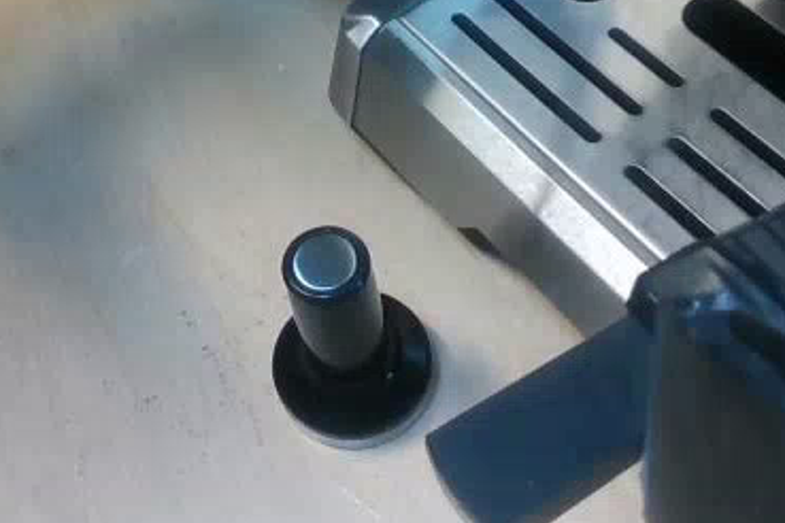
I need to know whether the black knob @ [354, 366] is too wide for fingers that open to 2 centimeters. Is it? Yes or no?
Yes.
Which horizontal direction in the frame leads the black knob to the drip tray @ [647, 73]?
Right.
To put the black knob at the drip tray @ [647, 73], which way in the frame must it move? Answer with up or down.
Up.
